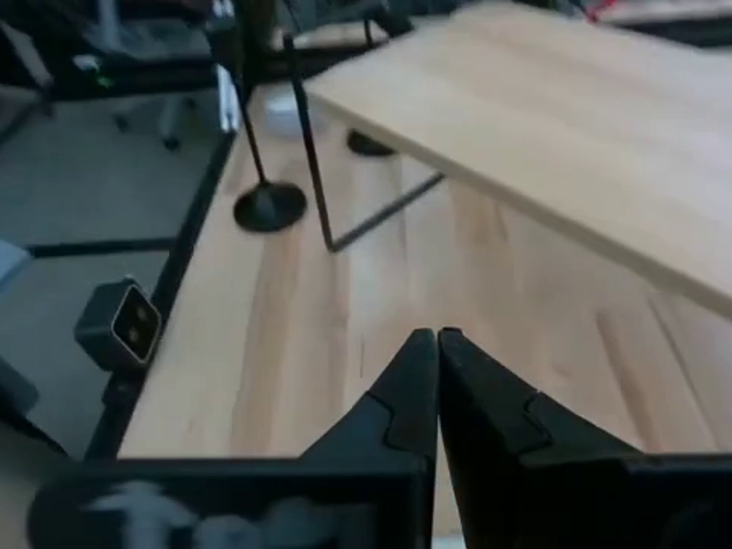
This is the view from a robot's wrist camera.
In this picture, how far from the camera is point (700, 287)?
Point (700, 287) has a depth from the camera of 7.0 in.

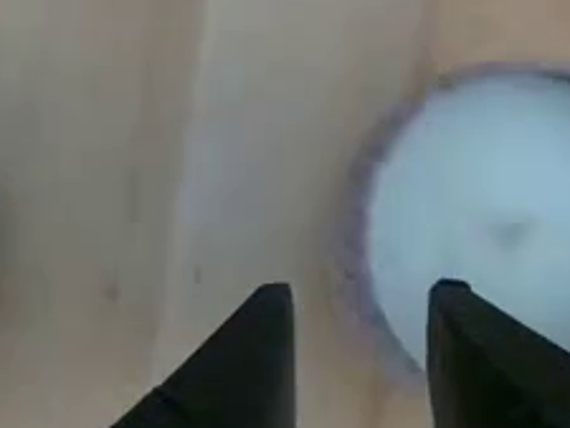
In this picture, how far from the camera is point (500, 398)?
Point (500, 398) has a depth from the camera of 3.2 in.

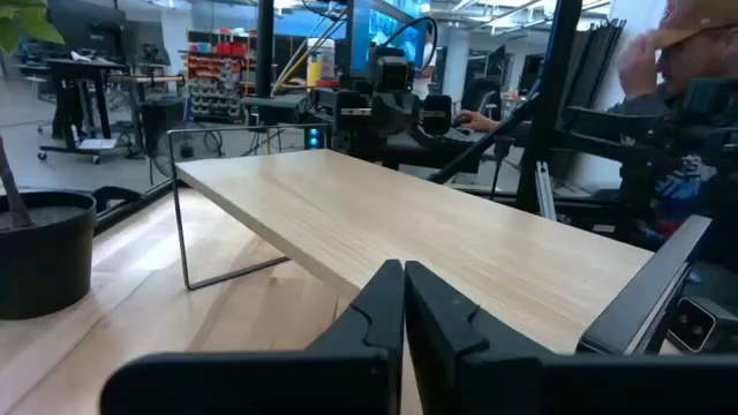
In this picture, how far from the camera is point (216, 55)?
Point (216, 55) has a depth from the camera of 83.6 in.

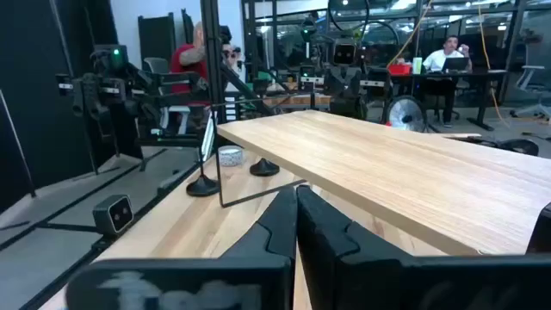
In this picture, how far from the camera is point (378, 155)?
Point (378, 155) has a depth from the camera of 11.4 in.

